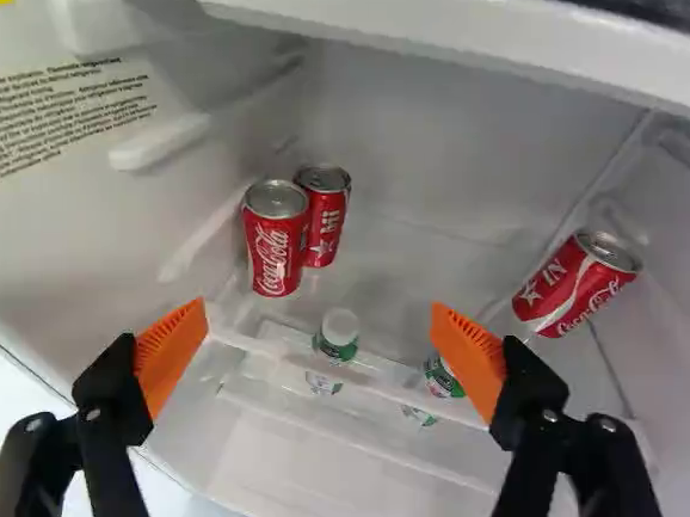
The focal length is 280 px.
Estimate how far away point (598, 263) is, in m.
0.232
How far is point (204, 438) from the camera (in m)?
0.377
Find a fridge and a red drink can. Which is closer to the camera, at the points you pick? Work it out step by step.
Fridge: pixel (117, 88), depth ≈ 12.7 cm
Red drink can: pixel (275, 205), depth ≈ 23.3 cm
Comparison: 12.7 < 23.3
Closer to the camera: fridge
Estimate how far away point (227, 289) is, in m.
0.289
